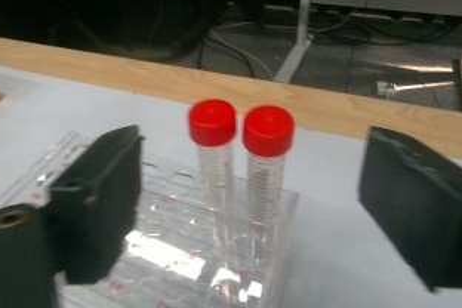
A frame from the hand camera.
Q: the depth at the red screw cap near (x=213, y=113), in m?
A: 0.134m.
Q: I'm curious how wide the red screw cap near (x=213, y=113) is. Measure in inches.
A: 0.7in.
